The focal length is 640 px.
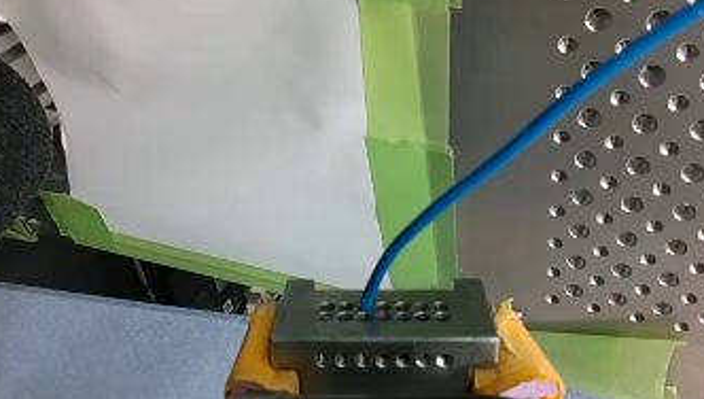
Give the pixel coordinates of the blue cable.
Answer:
(516, 143)

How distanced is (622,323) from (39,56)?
15.18 inches

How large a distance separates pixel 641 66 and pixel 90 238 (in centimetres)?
43.5

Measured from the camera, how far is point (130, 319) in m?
0.467

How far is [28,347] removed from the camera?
1.714 ft

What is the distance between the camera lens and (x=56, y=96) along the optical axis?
0.443 m

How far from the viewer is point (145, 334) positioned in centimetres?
47.0

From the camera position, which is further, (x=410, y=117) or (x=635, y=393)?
(x=635, y=393)

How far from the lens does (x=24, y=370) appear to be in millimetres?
542

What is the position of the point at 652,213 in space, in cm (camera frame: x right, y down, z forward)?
(12.8, 0.6, 26.9)

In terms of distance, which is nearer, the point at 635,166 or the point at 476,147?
the point at 635,166

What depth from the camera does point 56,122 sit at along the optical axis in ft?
1.507

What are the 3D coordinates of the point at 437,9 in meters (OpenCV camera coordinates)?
(0.033, -0.073, 0.252)

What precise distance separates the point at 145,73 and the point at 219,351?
19.9 cm

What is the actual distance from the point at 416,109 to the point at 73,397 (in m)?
0.424

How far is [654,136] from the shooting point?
0.246 metres

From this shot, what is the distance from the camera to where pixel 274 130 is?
0.340 metres

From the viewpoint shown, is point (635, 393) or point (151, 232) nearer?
point (635, 393)
